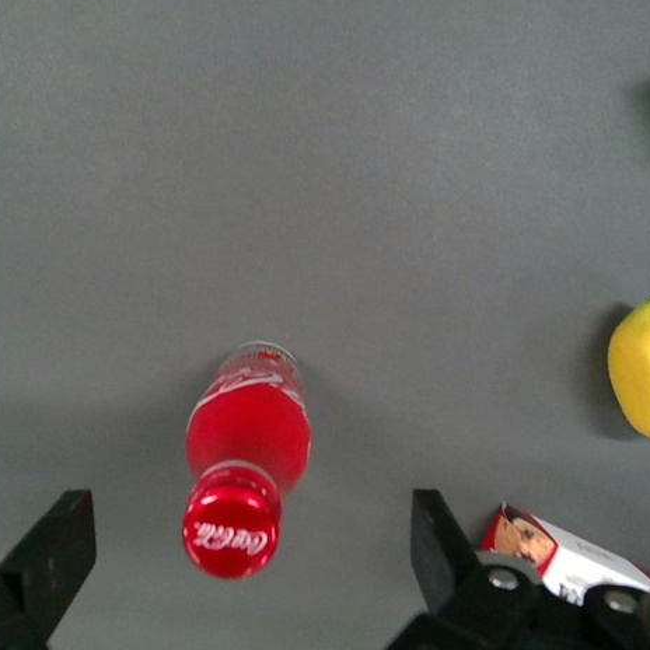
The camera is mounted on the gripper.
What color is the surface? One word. Gray
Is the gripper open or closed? The gripper is open.
How far in front of the end effector tip, along its axis, is the bottle at (247, 441) (inches)? 1.6 inches
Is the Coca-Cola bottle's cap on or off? The cap is on
